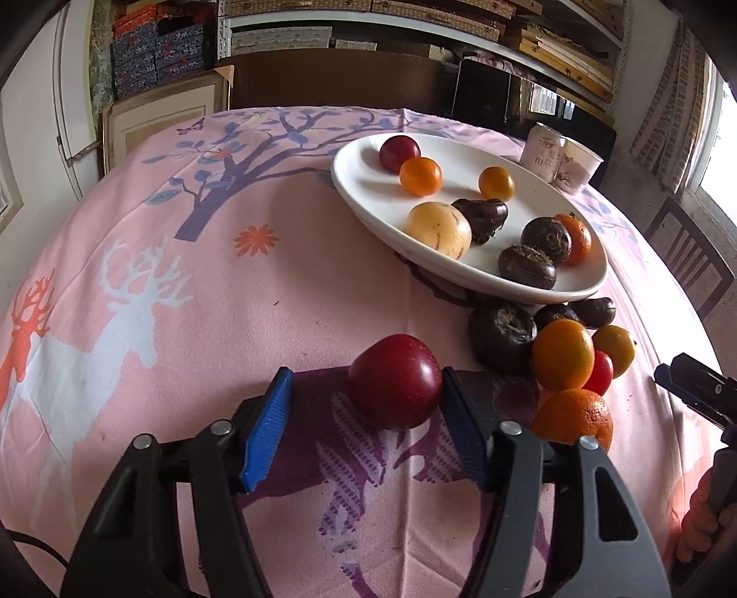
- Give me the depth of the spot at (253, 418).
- 8.0 cm.
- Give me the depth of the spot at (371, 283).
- 16.9 cm.
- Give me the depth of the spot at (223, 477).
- 5.4 cm.
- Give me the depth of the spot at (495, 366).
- 13.1 cm.
